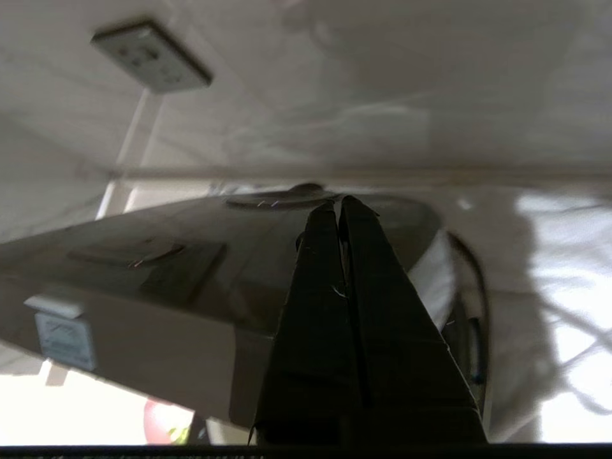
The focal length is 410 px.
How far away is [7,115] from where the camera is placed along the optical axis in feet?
2.22

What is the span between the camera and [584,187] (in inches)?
17.15

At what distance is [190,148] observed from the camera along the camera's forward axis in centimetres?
64.6

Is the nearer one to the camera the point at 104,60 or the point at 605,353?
the point at 605,353

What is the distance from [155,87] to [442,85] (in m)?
0.32

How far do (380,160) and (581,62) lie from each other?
0.842 ft

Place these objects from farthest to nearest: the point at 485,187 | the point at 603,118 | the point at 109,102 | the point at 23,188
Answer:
the point at 23,188 > the point at 109,102 > the point at 485,187 > the point at 603,118

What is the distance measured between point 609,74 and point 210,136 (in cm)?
46.4

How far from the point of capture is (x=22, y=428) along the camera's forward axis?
0.79 m

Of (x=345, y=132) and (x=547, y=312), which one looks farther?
(x=345, y=132)

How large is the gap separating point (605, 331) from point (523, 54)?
10.95 inches

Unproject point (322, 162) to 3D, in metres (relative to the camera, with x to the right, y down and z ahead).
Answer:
(0.023, -0.095, 0.583)

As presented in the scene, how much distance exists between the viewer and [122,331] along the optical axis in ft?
0.48

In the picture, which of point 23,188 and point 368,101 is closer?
point 368,101

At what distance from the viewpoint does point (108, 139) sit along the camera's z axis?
0.68m

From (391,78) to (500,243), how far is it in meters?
0.23

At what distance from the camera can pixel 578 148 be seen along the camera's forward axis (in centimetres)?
40.5

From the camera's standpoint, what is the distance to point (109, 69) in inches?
18.51

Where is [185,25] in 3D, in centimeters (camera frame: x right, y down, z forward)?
(-10.9, -18.4, 36.9)

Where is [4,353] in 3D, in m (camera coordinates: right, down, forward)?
(-0.517, 0.212, 0.697)

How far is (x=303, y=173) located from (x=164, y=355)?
0.51 metres

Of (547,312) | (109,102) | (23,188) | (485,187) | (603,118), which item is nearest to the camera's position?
(603,118)

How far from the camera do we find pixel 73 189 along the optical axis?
30.67 inches
